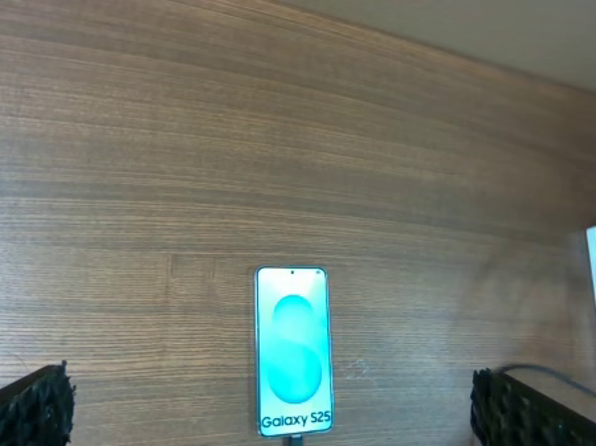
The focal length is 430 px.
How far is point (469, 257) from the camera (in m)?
0.486
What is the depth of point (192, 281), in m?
0.373
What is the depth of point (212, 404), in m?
0.358
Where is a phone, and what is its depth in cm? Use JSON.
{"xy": [296, 410], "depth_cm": 37.2}
